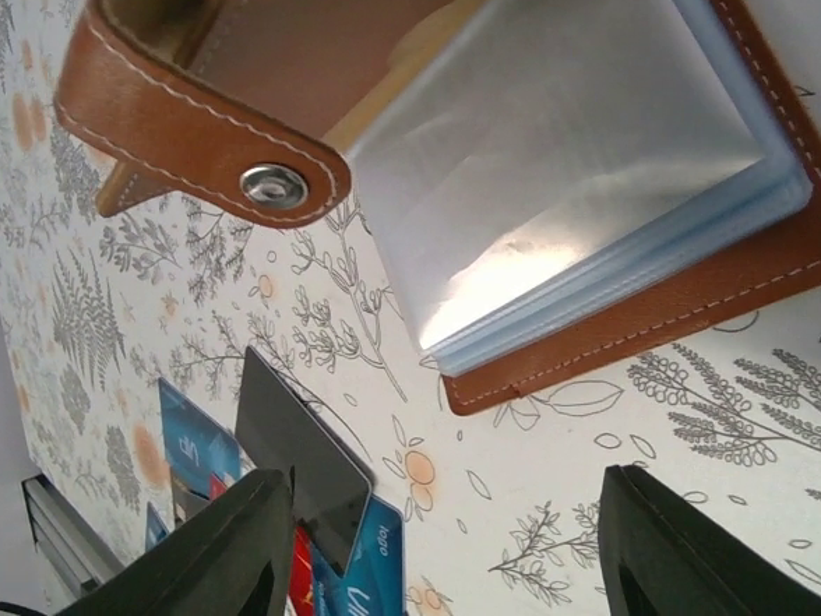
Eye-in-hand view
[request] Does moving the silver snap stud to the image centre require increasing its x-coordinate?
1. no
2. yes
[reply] 2.
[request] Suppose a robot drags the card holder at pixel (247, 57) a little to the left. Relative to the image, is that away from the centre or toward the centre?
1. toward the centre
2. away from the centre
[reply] 2.
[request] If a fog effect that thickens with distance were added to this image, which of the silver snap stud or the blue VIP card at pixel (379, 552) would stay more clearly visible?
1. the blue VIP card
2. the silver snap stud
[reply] 2.
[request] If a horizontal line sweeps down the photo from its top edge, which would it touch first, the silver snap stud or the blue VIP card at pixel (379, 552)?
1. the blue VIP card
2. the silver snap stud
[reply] 2.
